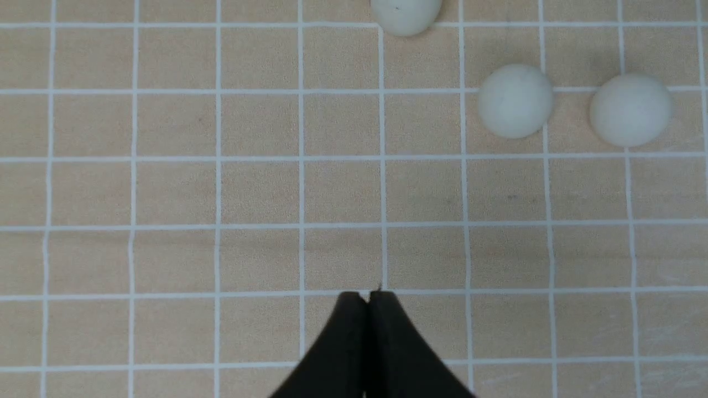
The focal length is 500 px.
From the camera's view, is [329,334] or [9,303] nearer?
[329,334]

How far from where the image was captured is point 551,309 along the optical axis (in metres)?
0.287

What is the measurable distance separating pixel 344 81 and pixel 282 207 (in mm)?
82

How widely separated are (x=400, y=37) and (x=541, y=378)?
214mm

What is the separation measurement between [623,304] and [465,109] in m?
0.144

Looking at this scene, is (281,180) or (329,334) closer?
(329,334)

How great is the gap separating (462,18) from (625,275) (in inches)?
6.98

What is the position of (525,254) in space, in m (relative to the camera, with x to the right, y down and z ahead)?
(0.098, 0.028, 0.289)

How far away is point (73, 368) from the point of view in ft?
0.915

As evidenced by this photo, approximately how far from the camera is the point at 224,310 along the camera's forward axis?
283 millimetres

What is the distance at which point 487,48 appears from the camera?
29.6cm

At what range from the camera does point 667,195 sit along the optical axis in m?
0.293

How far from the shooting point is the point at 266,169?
0.289 m

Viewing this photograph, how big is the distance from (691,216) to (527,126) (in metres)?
0.118

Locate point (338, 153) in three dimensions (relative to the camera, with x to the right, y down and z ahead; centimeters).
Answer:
(-1.1, -3.1, 29.0)

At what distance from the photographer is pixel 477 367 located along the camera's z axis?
11.19 inches

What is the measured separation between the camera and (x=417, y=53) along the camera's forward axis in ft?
0.969

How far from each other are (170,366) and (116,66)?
0.572 ft

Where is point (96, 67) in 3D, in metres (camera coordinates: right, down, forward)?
(-0.150, -0.080, 0.291)

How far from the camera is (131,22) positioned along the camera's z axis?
0.293 m

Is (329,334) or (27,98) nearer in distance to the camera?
(329,334)
